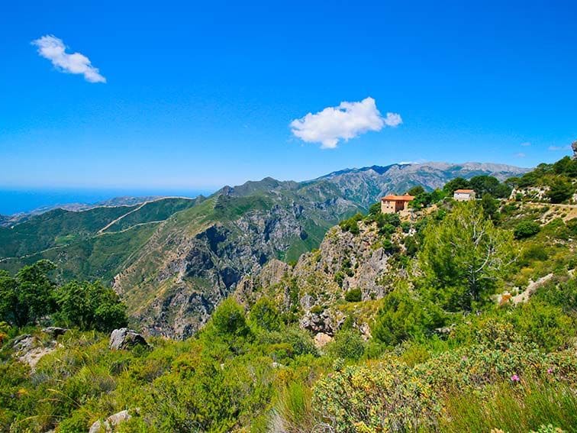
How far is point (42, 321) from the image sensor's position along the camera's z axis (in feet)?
76.1

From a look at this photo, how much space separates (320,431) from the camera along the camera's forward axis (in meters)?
3.73

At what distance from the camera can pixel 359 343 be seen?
15778 millimetres

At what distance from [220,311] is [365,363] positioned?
1807 centimetres

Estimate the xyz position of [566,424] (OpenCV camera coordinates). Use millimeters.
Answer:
(2357, 1758, 2280)

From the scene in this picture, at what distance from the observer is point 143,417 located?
587 cm

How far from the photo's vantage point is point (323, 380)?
13.3 feet

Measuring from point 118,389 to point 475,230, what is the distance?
16.7 m

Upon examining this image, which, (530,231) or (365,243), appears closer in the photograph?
(530,231)

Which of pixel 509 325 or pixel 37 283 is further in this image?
pixel 37 283

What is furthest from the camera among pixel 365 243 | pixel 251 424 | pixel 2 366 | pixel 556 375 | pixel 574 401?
pixel 365 243

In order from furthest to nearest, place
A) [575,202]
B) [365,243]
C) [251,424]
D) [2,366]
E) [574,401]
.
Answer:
1. [365,243]
2. [575,202]
3. [2,366]
4. [251,424]
5. [574,401]

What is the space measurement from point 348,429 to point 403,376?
1074mm

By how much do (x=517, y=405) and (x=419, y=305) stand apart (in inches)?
540

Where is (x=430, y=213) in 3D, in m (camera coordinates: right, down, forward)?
(26.66, -0.49, 51.18)

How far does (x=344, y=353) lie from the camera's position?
14.8 m

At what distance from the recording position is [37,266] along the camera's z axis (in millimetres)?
24348

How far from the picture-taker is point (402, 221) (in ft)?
169

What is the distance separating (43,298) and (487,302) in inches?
1235

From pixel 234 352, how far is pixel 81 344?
8.00 meters

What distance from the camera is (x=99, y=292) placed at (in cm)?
2400

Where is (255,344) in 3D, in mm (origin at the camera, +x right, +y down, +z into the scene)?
(-2065, 8175, 17584)

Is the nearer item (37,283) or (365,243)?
(37,283)
